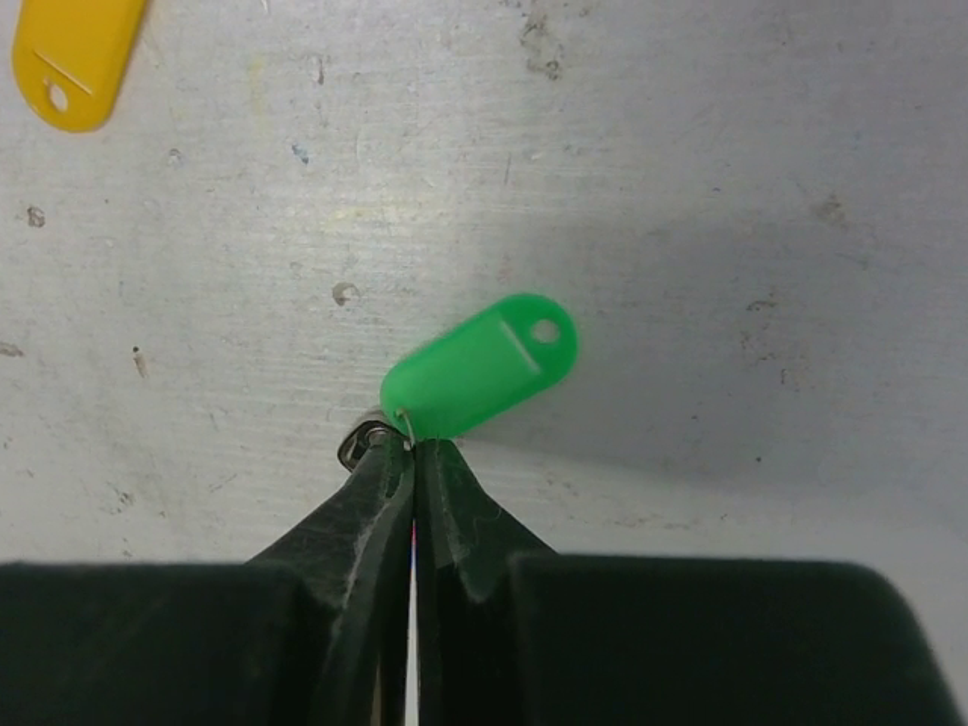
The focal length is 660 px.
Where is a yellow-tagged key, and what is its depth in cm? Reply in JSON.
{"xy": [71, 44], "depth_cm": 13.0}
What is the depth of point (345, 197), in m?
0.14
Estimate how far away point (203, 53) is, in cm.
12.8
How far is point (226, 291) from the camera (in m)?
0.15
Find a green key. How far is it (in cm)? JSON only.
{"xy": [499, 359], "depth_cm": 14.5}
